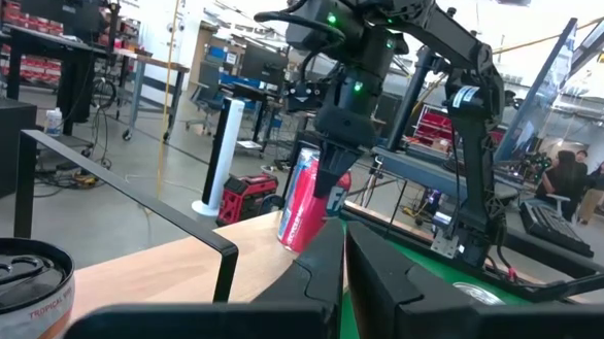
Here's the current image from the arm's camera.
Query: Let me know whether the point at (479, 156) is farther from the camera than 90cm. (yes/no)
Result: no
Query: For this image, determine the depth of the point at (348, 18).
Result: approximately 35.5cm
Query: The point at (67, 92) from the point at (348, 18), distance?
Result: approximately 333.9cm
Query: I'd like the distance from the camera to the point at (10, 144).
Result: approximately 192.4cm
